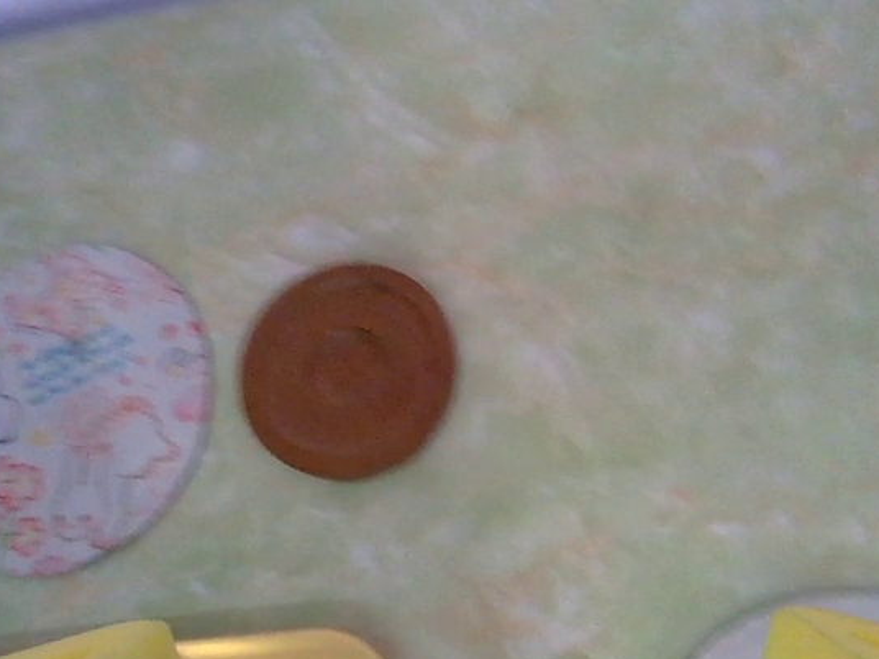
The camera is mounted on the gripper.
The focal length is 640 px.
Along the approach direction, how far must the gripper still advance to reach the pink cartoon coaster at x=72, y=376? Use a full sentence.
The fingertips would draw even with the pink cartoon coaster at x=72, y=376 after a forward move of 24.3 centimeters.

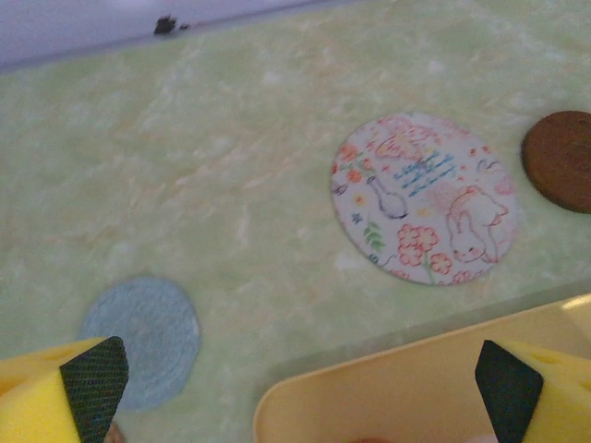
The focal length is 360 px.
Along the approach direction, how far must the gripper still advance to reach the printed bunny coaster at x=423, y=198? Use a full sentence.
The fingertips would draw even with the printed bunny coaster at x=423, y=198 after a forward move of 24.9 centimeters.

